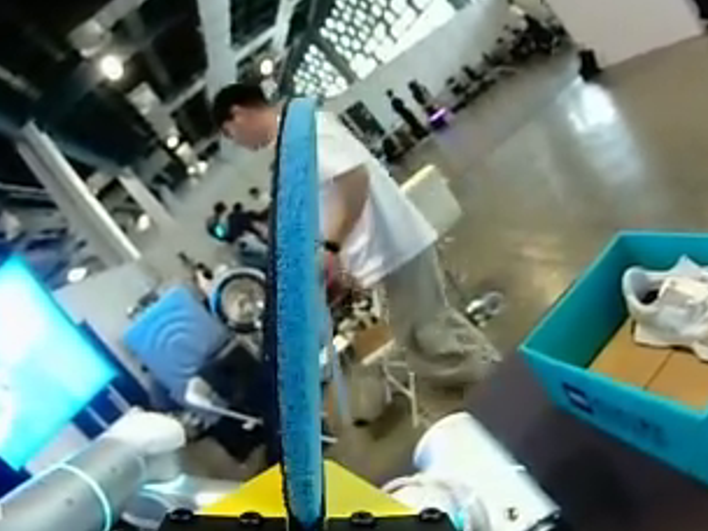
> Can you tell how far the spot at pixel <443, 504> is from the camera? Report lengths in meters. Digits only.
0.50
> how far away is the spot at pixel <518, 175> from the camera in this shot
Report lengths in meters. Digits only.
4.55
> Give me the depth of the spot at pixel <10, 315>. Report lengths in meters. Digits only.
1.55
> Not the pixel distance, the real one: how far is the spot at pixel <50, 334> from the spot at pixel <518, 175>? Report lengths in meters. Digits only.
4.19
